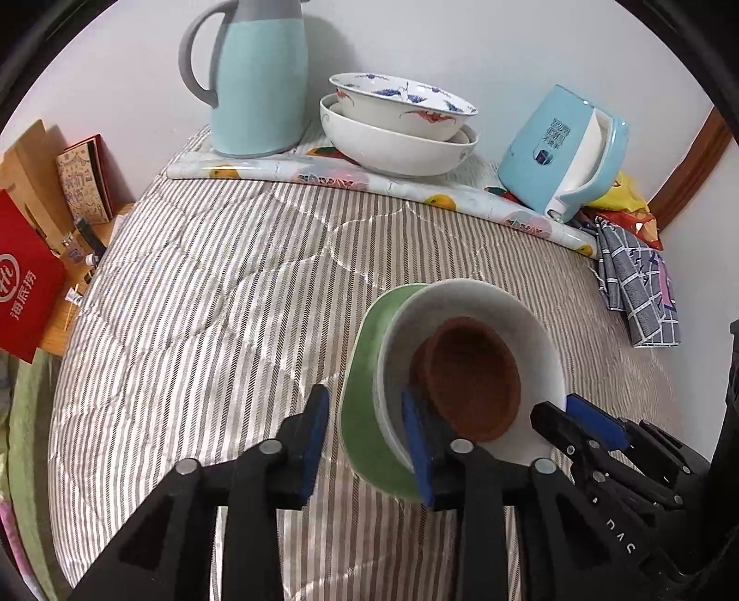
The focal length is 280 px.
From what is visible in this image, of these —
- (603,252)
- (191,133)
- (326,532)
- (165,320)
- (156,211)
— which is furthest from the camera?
(191,133)

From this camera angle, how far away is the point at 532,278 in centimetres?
28.4

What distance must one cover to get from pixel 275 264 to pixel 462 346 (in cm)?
16.6

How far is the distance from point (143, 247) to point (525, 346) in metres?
0.34

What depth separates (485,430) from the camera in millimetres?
137

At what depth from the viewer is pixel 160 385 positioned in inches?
6.64

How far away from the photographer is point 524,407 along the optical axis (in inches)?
6.00

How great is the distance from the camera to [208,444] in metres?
0.16

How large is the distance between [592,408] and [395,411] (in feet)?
0.42

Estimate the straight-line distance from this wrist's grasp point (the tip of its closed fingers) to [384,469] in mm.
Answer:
46

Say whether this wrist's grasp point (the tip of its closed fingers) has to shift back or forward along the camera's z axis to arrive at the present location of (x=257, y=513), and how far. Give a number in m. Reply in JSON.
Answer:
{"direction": "back", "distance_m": 0.077}

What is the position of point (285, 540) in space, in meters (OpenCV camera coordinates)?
(-0.053, 0.144, 0.140)

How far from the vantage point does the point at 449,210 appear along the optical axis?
304mm

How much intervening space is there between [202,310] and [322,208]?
0.15 metres

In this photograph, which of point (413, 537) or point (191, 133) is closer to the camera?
point (413, 537)

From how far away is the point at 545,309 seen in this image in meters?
0.27

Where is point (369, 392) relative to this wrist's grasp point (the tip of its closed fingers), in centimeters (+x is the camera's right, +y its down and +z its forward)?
(0.3, 0.5, 2.5)

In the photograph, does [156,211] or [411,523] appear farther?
[156,211]

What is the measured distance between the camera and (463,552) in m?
0.04

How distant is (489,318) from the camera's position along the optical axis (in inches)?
6.51

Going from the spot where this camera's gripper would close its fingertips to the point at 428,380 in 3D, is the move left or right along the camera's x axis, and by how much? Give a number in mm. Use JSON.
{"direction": "right", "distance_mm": 30}

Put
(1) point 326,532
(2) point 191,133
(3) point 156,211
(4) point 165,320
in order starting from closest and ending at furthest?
(1) point 326,532 → (4) point 165,320 → (3) point 156,211 → (2) point 191,133

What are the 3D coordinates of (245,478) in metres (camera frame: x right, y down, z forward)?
(-0.033, 0.043, 0.065)

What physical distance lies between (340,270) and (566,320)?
259 millimetres

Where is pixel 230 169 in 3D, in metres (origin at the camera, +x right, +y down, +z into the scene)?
(-0.150, -0.168, 0.256)

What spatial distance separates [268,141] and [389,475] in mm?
358

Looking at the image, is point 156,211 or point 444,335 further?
point 156,211
